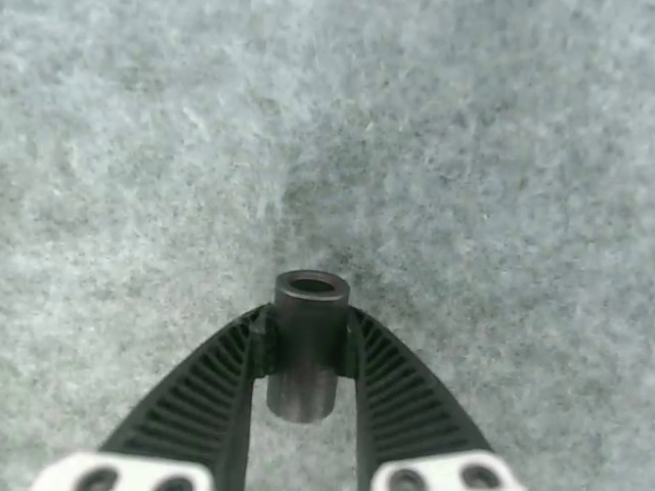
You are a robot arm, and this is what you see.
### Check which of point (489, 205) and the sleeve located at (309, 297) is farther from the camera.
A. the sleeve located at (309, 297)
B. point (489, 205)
B

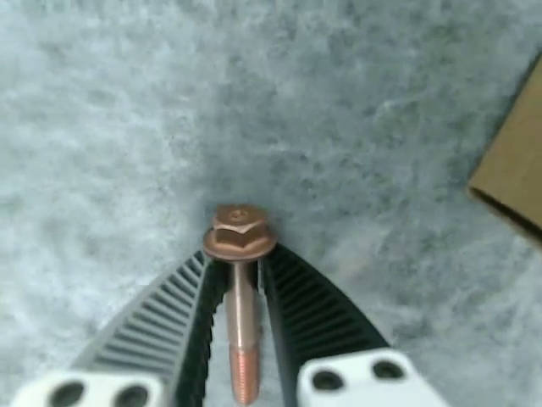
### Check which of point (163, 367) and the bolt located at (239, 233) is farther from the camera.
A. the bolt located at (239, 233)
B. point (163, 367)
A

